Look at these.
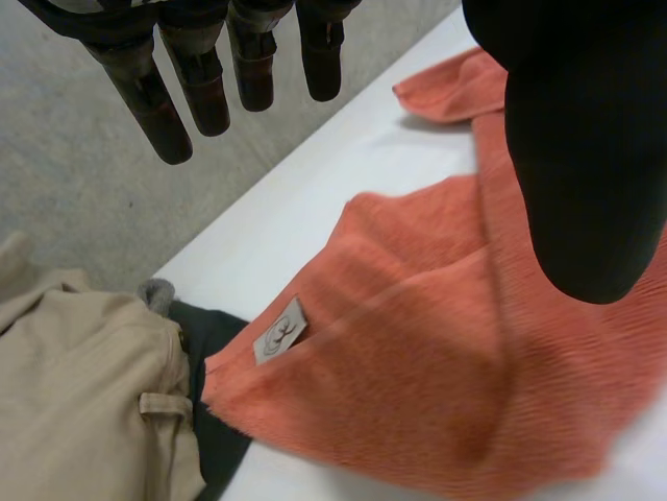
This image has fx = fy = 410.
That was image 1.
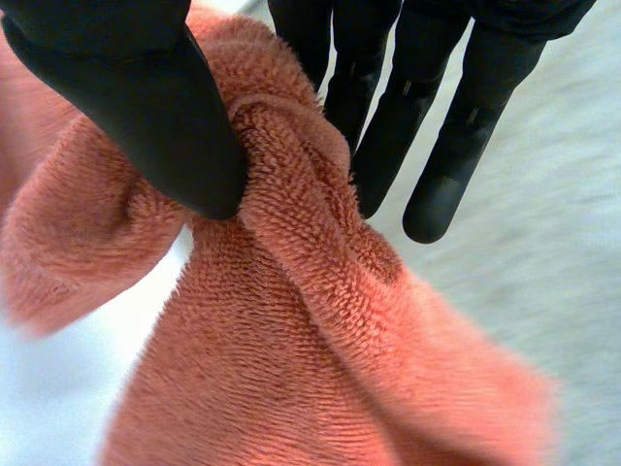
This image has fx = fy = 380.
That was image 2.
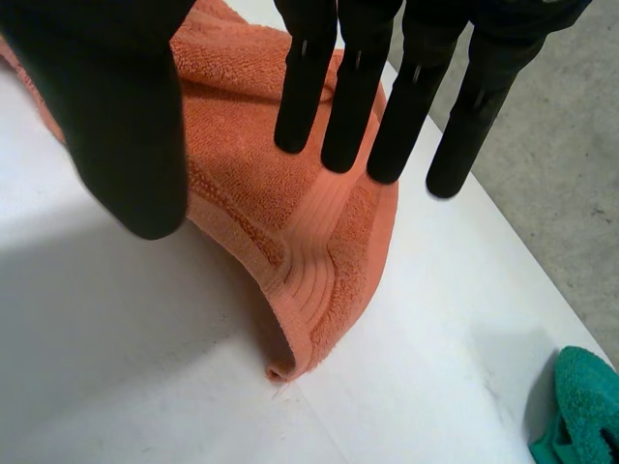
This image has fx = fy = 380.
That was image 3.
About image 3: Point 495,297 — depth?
Around 0.392 metres

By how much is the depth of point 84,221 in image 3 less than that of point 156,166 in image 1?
0.450 metres

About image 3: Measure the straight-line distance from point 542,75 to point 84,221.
Around 0.614 metres

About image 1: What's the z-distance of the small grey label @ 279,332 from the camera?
Around 0.283 metres

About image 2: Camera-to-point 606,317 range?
Around 0.500 metres

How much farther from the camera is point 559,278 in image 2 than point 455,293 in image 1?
0.320 metres

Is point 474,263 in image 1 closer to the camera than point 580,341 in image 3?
Yes

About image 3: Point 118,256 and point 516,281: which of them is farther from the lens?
Point 516,281

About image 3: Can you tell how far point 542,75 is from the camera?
Around 0.540 metres

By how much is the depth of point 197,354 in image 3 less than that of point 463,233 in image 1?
0.092 metres

